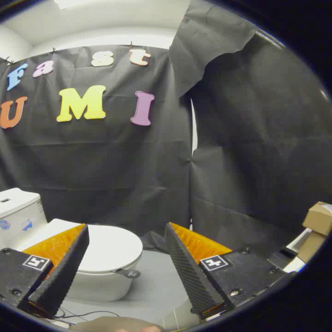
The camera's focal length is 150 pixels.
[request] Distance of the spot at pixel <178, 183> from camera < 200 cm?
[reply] Yes.
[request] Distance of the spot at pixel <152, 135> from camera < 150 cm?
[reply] Yes.
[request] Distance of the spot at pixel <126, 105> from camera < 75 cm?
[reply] No.
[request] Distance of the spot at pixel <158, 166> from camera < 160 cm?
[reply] Yes.
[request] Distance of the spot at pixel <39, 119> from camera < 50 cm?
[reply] No.
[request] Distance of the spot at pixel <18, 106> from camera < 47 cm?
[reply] No.
